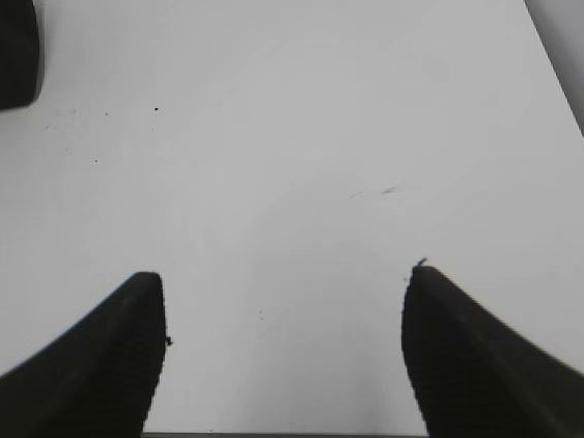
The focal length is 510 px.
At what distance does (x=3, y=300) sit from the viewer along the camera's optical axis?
1.150 feet

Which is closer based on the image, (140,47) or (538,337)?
(538,337)

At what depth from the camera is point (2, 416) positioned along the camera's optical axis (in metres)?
0.07

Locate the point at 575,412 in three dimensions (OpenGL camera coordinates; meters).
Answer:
(0.037, -0.025, -0.067)

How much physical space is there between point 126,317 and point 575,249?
36.2cm

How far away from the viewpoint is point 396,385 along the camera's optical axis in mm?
321

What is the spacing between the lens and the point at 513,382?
7.5cm

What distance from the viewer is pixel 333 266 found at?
14.37 inches

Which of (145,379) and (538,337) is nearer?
(145,379)

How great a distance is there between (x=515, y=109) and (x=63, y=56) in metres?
0.41

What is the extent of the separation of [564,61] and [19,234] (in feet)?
1.65

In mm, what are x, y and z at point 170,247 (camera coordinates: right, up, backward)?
(-89, -21, -373)

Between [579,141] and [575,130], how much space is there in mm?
13

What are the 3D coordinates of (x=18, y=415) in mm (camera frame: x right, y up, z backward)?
(-35, -25, -67)

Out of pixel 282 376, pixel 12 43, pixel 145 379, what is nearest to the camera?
pixel 145 379

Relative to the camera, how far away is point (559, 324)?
341mm

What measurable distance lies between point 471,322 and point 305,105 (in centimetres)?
37.6

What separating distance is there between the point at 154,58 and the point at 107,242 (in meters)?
0.20

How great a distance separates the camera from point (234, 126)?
1.429 feet

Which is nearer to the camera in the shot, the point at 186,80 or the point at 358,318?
the point at 358,318

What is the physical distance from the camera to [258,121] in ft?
1.44

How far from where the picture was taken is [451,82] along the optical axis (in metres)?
0.46

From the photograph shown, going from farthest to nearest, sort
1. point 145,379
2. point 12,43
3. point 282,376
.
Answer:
point 12,43
point 282,376
point 145,379
